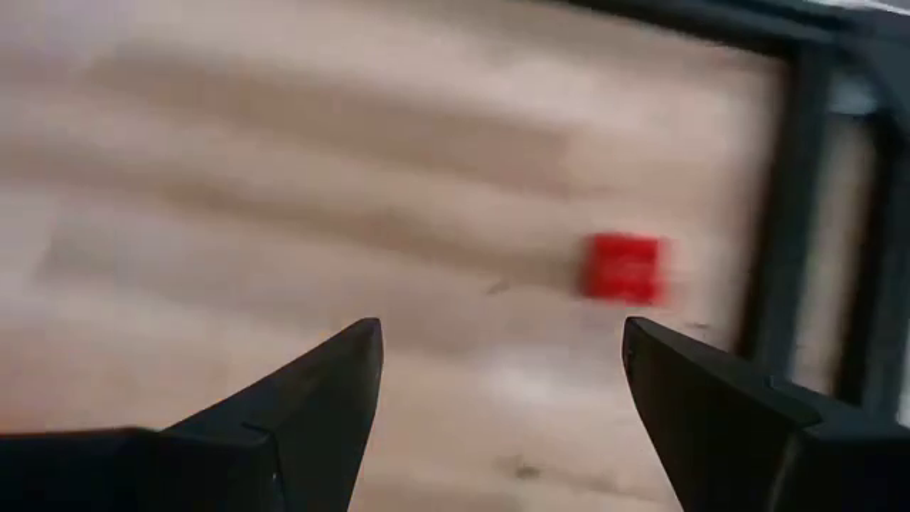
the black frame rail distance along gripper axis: 0.156 m
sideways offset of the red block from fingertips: 0.061 m to the right
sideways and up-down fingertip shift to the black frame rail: 0.171 m to the right, then 0.077 m up
